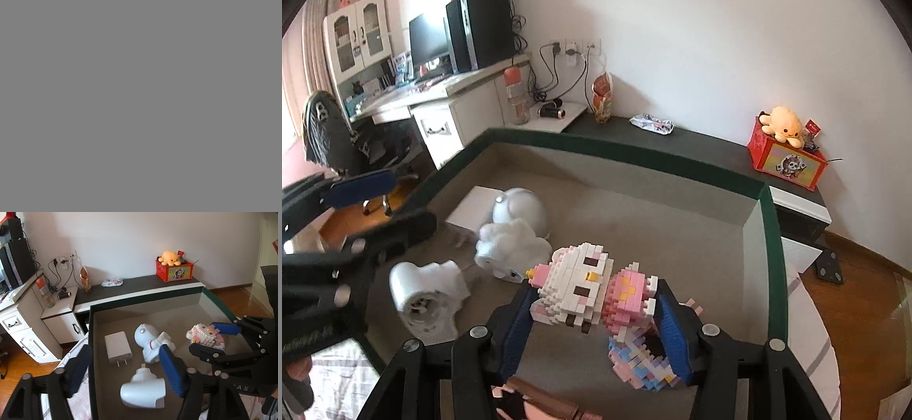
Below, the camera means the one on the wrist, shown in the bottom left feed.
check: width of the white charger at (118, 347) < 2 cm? No.
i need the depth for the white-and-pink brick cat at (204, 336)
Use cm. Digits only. 13.5
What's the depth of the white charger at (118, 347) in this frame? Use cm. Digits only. 19.9
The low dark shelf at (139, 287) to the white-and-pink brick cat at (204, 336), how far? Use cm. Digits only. 92.3
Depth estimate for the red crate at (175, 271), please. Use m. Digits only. 0.982
